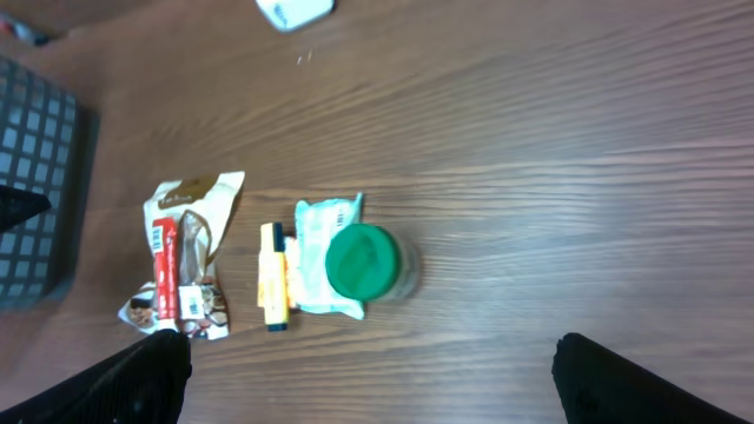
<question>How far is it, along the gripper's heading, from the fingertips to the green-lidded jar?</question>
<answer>20.1 centimetres</answer>
